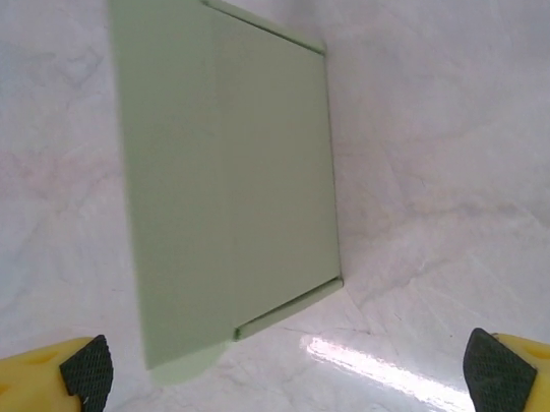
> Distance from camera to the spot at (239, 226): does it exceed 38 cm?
no
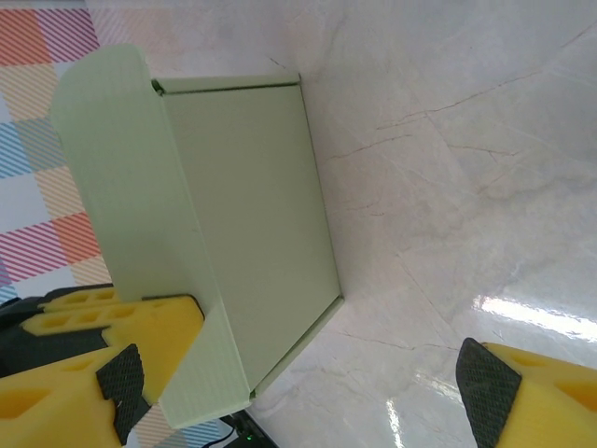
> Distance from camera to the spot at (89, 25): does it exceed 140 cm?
no
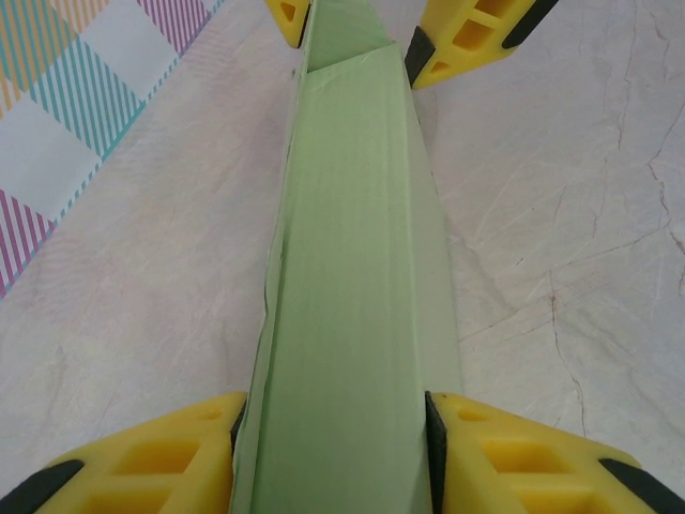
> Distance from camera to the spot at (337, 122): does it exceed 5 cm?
yes
